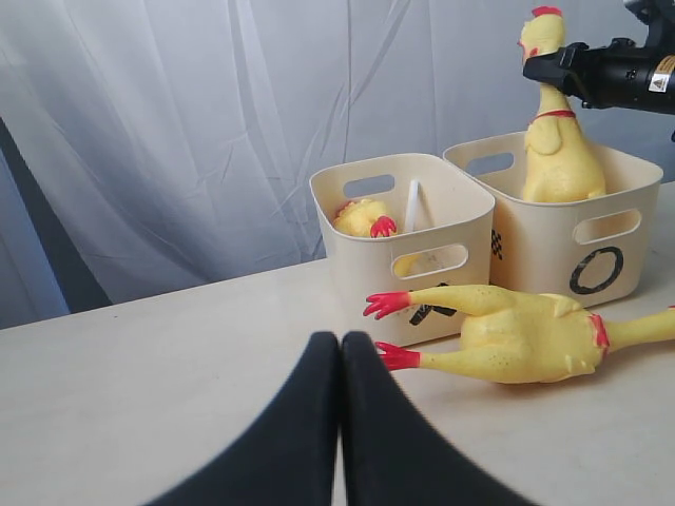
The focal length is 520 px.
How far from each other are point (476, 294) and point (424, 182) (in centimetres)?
26.9

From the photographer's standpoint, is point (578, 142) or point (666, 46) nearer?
point (666, 46)

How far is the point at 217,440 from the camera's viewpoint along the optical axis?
1.596 ft

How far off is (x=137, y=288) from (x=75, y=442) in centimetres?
56.8

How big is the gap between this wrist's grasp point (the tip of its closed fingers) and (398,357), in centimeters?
34.0

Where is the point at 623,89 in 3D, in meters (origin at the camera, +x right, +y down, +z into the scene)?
(0.285, -0.139, 0.520)

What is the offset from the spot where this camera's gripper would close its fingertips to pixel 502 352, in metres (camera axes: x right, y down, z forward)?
(0.146, 0.077, 0.344)

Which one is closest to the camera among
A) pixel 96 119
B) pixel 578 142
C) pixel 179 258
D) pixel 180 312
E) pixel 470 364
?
pixel 470 364

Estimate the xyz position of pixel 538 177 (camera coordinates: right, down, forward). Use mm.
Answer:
(232, -60, 600)

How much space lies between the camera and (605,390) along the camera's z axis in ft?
1.58

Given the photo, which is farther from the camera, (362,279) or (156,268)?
(156,268)

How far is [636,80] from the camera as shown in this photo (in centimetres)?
50.7

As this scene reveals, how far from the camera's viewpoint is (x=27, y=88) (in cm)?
80.6

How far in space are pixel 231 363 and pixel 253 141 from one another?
1.288ft

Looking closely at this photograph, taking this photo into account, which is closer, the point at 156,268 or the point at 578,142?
the point at 578,142

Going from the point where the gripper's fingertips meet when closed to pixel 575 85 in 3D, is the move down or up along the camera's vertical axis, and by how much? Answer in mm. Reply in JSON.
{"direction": "up", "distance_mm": 182}

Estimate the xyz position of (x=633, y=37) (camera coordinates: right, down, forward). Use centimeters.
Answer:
(50.2, -32.5, 88.6)

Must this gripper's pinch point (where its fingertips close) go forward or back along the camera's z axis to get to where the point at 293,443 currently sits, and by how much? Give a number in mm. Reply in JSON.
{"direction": "back", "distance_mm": 47}

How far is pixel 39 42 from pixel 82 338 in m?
0.44

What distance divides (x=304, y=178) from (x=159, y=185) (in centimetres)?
24.4

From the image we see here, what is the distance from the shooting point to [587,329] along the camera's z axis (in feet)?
1.61

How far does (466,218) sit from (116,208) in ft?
2.06

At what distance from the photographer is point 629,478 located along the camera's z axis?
1.315 feet

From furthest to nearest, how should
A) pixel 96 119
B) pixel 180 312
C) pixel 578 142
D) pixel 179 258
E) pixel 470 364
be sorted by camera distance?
pixel 179 258
pixel 96 119
pixel 180 312
pixel 578 142
pixel 470 364

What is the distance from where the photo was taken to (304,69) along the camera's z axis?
80.2 centimetres

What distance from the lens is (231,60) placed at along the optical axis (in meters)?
0.78

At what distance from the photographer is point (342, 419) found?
0.10 m
